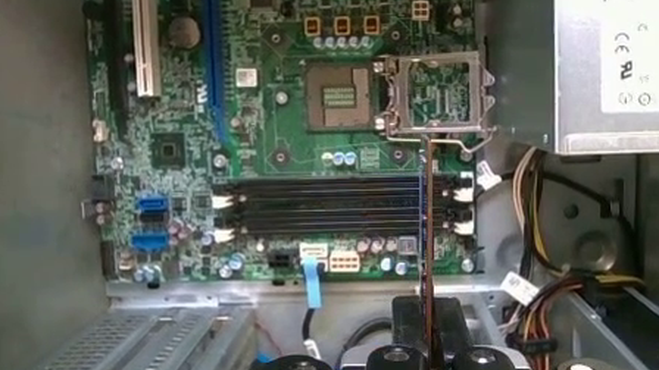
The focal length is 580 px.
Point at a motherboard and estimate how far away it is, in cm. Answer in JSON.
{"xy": [277, 63], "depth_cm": 36.7}
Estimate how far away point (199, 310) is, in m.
0.382
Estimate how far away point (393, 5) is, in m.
0.363
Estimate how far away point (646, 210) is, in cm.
37.5
